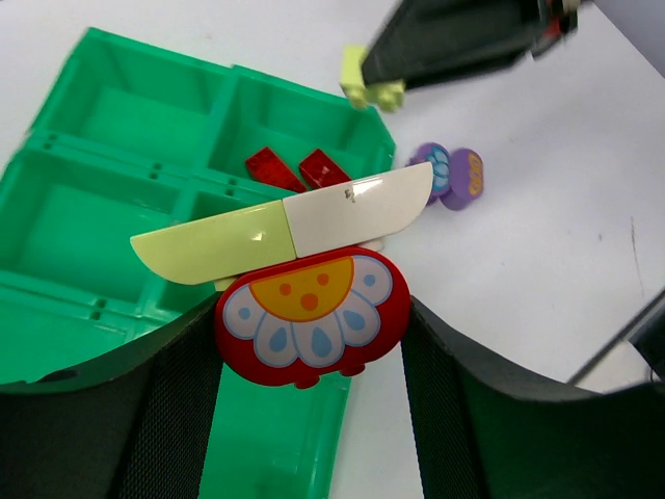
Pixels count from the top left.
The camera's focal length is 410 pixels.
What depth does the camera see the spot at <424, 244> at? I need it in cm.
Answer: Roughly 44.7 centimeters from the viewpoint.
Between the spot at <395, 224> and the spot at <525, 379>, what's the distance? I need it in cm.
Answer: Roughly 6.1 centimeters.
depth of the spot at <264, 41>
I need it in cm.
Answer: It's about 48.7 centimeters away.
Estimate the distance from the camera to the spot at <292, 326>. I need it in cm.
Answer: It's roughly 12.4 centimeters from the lens.
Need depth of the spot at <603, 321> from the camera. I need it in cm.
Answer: It's roughly 45.4 centimeters from the lens.
